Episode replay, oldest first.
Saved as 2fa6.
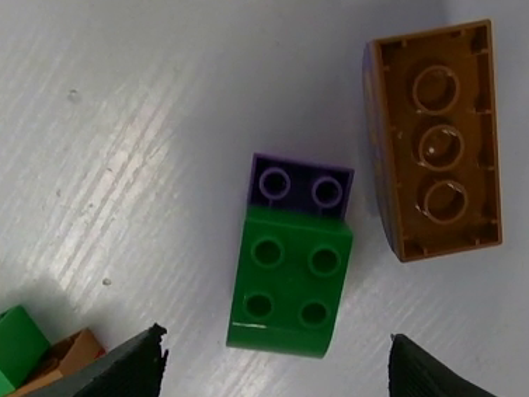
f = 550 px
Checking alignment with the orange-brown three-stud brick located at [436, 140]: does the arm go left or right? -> Looks like right.
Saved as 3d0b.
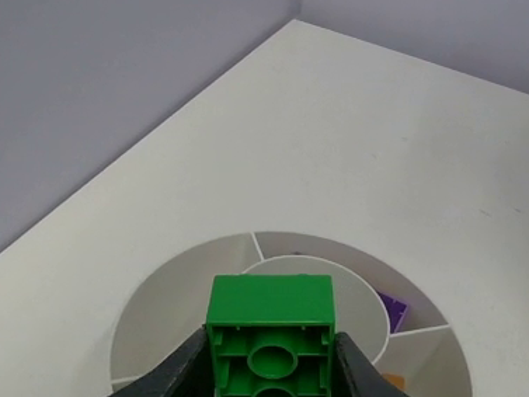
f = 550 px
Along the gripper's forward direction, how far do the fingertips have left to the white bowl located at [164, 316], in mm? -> The white bowl located at [164, 316] is 70 mm ahead.
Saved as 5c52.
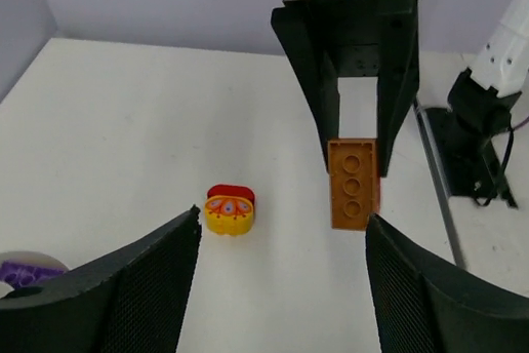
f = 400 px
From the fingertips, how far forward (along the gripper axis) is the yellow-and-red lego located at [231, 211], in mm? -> Roughly 205 mm ahead of the tips.
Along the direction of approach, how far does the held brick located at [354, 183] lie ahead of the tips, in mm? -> Roughly 89 mm.
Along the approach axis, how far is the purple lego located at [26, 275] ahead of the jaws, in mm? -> 82 mm or so.
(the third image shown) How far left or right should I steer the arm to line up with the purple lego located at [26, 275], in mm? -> I'd say 256 mm left.
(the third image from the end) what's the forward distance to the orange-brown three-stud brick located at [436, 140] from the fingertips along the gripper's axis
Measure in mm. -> Something like 51 mm.
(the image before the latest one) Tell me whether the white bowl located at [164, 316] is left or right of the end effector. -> The white bowl located at [164, 316]? left.
